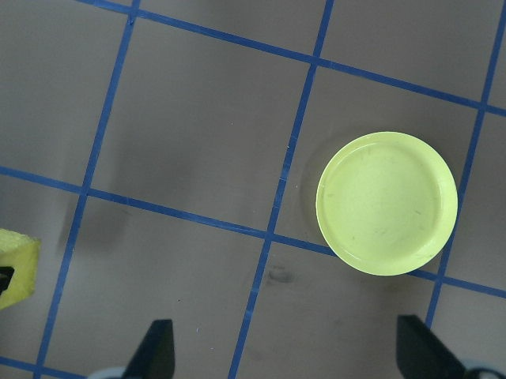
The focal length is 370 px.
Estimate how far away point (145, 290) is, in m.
0.471
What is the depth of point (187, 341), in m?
0.474
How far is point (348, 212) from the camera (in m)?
0.477
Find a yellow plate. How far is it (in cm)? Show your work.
Position in the image: (387, 202)
Opposite edges: (386, 132), (386, 275)
Apparent size = 275 − 132 = 143 px
Actual size ≈ 18.5 cm
Distance from the camera = focal length × actual size ÷ apparent size = 370 × 18.5 ÷ 143 = 47.9 cm
